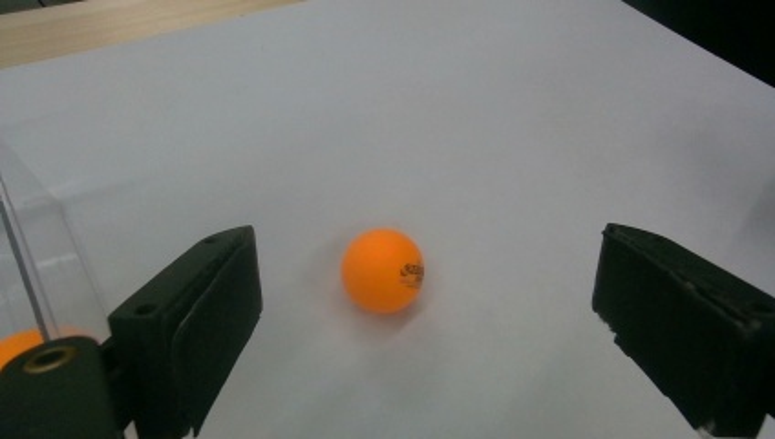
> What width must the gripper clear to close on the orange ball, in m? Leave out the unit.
0.037
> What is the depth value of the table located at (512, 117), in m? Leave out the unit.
0.305
